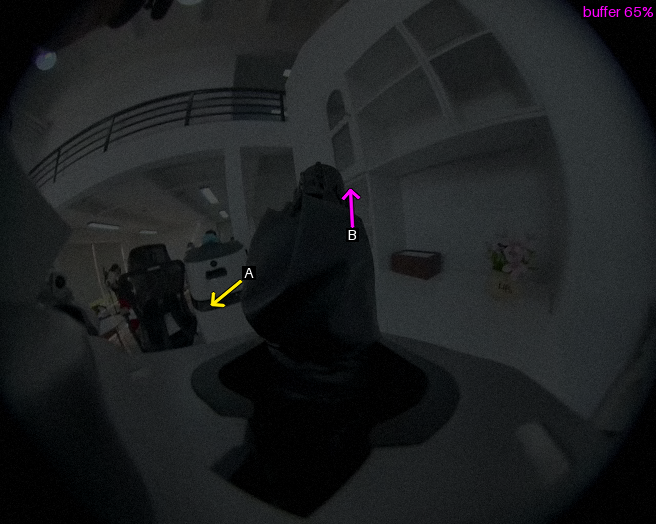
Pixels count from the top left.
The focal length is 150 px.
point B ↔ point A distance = 129 cm
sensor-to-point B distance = 92 cm
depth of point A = 102 cm
